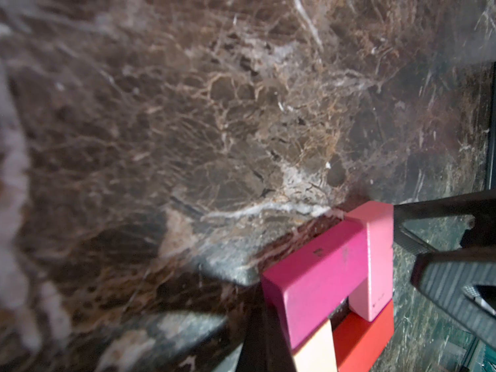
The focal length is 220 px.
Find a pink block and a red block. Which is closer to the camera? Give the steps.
Pink block: pixel (307, 283), depth ≈ 9.3 cm
Red block: pixel (360, 338), depth ≈ 12.8 cm
Compare the depths: 9.3 < 12.8
Closer to the camera: pink block
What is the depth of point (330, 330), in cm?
10.7
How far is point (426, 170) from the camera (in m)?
0.198
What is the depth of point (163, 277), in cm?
7.2
